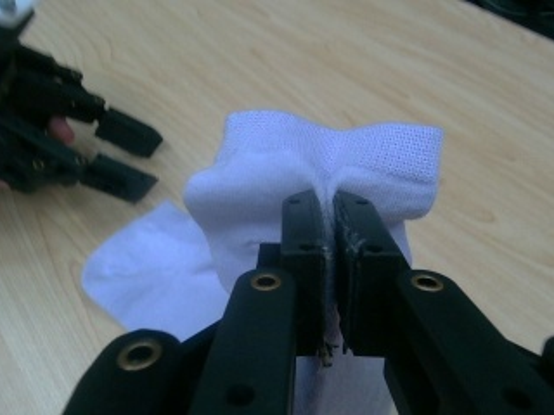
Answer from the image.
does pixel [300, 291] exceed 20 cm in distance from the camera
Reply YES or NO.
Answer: NO
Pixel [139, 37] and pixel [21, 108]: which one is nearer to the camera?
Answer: pixel [21, 108]
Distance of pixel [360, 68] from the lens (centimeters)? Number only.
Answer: 34.5
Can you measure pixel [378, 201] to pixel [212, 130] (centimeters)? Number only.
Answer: 22.4
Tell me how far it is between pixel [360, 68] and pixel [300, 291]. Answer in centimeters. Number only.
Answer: 31.5
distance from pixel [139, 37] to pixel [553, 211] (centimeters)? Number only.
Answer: 38.3
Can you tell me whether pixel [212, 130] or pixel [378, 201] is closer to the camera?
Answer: pixel [378, 201]
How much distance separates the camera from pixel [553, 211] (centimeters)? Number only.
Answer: 25.6
